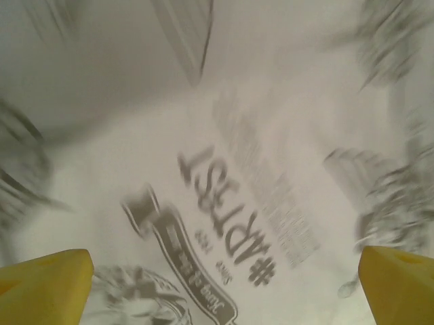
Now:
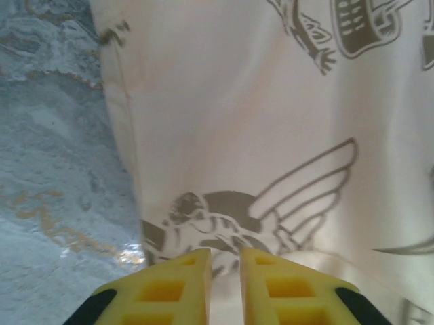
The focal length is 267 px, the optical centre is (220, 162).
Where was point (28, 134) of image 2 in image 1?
out of view
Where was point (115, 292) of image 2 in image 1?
on the gripper
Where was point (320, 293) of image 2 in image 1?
on the gripper
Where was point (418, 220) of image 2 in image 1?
out of view
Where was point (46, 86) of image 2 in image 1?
out of view
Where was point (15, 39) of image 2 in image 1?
out of view
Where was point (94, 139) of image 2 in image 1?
out of view
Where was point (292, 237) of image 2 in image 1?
out of view
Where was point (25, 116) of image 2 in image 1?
out of view
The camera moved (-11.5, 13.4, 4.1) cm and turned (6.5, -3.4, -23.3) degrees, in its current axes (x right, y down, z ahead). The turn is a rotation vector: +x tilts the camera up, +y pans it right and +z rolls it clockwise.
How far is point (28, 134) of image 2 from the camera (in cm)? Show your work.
Same point in image 1: out of view, so can't triangulate
Depth ≈ 11.0 cm
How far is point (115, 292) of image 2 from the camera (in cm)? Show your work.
Same point in image 1: it moves with the camera, so can't triangulate
Depth ≈ 6.3 cm
